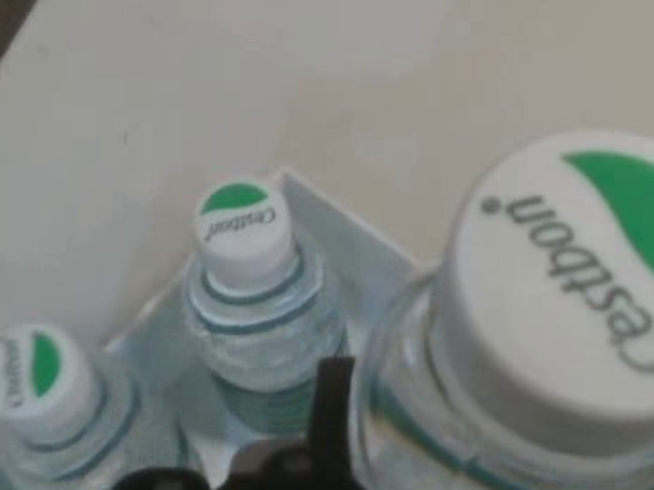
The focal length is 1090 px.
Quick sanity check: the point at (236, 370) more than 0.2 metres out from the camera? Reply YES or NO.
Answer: YES
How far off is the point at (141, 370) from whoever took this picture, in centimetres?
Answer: approx. 49.2 centimetres
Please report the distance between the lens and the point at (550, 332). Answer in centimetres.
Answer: approx. 11.4 centimetres
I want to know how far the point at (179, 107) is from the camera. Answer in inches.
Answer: approx. 23.8 inches
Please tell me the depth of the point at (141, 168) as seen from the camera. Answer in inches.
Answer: approx. 23.2 inches
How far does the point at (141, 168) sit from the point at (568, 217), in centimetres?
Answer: approx. 48.6 centimetres
